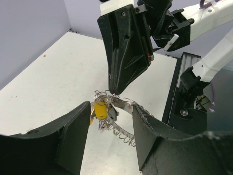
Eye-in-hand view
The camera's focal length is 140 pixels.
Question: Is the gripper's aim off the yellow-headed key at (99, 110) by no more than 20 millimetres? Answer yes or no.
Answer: No

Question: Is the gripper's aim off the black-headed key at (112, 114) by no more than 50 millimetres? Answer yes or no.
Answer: No

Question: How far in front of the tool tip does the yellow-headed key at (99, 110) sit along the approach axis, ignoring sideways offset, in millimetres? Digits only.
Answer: 26

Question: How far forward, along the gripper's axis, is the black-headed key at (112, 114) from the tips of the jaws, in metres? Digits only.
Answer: 0.028

